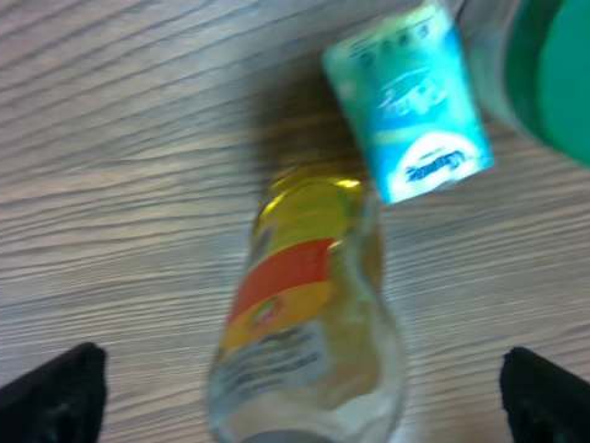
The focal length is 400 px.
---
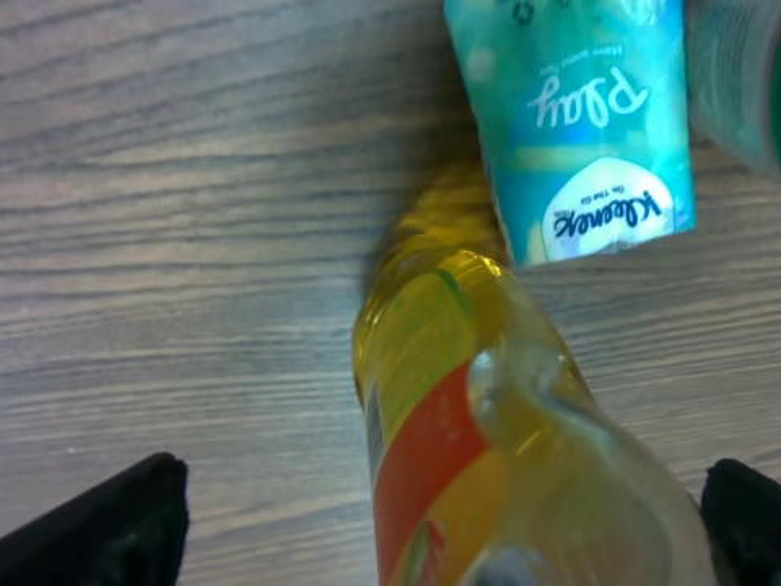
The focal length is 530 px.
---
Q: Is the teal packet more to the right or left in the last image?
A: right
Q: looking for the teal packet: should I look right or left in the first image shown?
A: right
